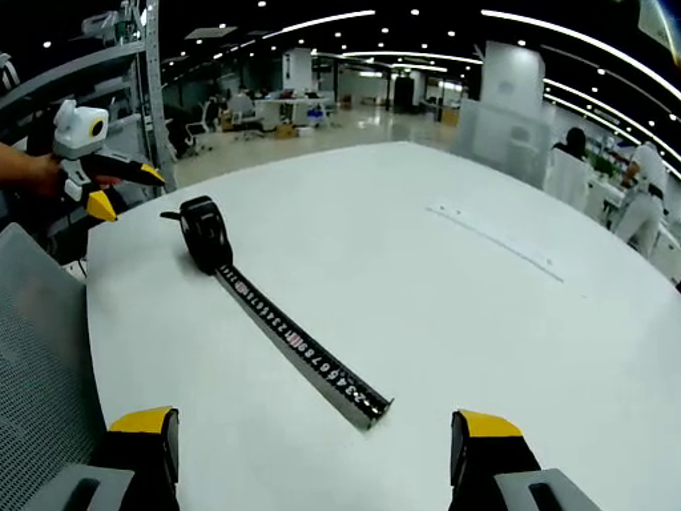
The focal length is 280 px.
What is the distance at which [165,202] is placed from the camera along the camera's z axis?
1.773ft

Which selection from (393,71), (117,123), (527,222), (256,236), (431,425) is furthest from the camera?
(393,71)

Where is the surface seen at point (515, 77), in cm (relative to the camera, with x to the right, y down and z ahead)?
(262.3, -263.4, 294.3)

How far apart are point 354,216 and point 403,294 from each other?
18.8 cm

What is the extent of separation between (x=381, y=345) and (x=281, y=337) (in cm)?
9.1

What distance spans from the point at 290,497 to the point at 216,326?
0.179 meters

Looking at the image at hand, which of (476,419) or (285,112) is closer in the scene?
(476,419)

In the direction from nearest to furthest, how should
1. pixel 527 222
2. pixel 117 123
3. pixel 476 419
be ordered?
pixel 476 419, pixel 527 222, pixel 117 123

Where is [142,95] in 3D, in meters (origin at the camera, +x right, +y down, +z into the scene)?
(-1.013, -0.883, 1.044)

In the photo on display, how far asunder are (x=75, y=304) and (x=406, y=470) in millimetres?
438

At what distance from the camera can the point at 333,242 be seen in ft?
1.255

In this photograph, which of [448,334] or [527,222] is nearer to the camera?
[448,334]

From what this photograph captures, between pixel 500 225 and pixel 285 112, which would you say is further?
pixel 285 112

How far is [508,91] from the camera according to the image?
122.58 inches

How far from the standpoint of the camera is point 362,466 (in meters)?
0.154

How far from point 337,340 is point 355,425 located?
0.082 m

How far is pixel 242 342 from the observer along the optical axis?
0.241m

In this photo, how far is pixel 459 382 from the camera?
0.211 meters

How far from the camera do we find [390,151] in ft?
2.660

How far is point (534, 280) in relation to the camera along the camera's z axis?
0.332 meters

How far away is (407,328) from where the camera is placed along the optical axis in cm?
26.1

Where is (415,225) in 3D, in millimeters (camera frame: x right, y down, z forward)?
(118, -47, 430)

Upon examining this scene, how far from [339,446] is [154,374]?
0.570ft
